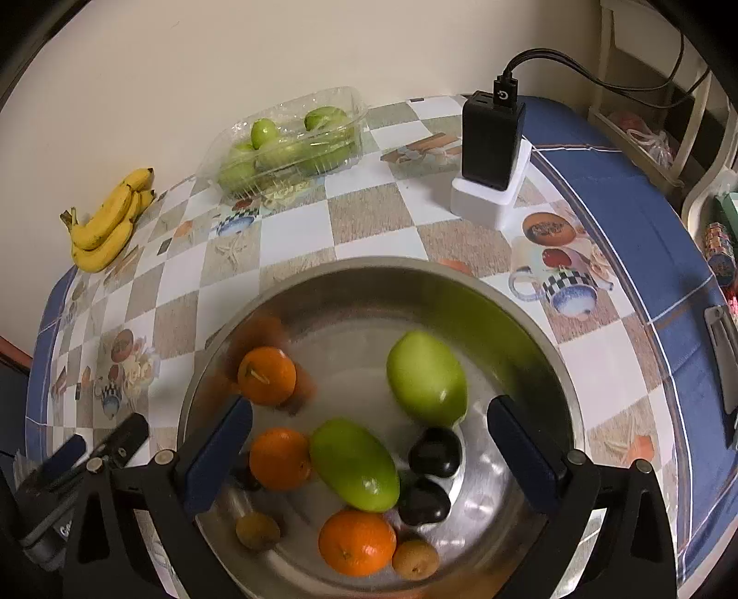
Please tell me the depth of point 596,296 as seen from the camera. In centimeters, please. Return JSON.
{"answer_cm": 16.3}

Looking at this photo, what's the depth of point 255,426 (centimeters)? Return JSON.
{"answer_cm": 17.1}

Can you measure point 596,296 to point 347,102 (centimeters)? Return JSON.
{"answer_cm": 33.8}

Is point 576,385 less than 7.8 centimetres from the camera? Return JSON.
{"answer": false}

